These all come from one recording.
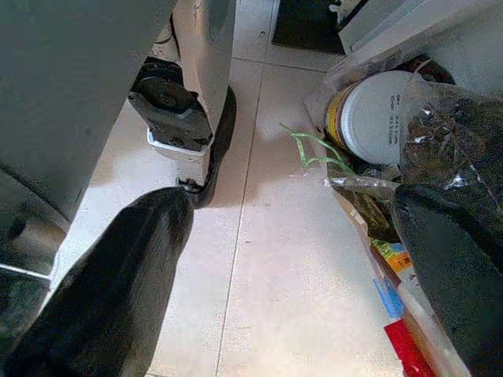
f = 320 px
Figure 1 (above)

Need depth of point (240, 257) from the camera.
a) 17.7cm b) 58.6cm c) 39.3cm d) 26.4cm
b
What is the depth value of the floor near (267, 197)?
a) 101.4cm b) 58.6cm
b
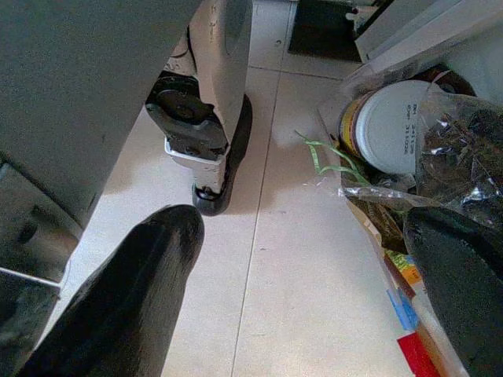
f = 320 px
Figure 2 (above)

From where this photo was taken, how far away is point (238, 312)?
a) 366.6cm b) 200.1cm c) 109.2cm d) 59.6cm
d
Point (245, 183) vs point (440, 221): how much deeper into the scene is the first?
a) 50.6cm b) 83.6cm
a
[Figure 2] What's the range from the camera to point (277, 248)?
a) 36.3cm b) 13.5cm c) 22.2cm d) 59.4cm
d
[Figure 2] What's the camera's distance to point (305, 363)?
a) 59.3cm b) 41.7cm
a
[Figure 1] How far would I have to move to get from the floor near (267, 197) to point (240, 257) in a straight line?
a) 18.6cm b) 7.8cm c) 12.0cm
c
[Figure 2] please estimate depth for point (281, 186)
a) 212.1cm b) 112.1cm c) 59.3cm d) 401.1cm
c
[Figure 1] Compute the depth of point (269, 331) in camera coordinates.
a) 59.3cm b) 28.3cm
a
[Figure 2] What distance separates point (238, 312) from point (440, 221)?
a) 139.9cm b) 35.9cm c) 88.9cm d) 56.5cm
d
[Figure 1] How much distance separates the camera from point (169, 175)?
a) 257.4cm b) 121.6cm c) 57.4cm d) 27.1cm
c
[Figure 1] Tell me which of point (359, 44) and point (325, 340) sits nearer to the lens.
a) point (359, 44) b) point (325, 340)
a
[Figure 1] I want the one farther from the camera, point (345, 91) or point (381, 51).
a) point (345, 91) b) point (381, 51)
a
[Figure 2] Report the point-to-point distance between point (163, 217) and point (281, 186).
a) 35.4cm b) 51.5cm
b
